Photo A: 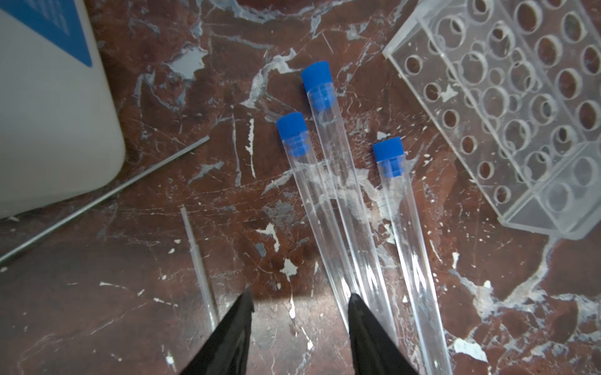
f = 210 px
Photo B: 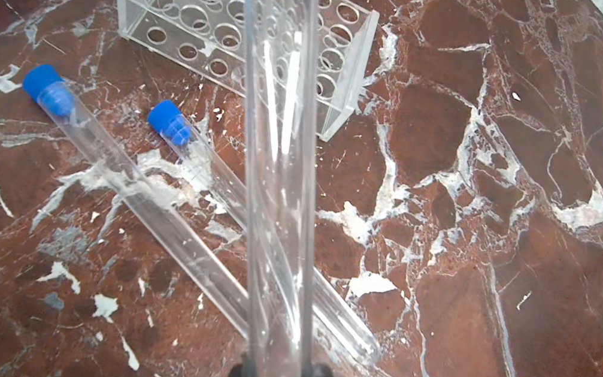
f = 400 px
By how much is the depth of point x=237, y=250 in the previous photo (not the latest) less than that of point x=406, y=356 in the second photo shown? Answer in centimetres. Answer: 9.7 centimetres
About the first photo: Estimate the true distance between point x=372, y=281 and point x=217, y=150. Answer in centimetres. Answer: 12.0 centimetres
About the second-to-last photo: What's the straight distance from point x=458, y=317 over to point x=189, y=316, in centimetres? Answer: 16.9 centimetres
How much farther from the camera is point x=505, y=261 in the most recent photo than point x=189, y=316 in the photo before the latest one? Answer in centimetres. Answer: 14.4 centimetres
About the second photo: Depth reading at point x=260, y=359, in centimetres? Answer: 8.7 centimetres
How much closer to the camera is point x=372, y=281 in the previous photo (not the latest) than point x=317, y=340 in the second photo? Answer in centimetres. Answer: 7.3 centimetres
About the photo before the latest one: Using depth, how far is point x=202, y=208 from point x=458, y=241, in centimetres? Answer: 16.2 centimetres
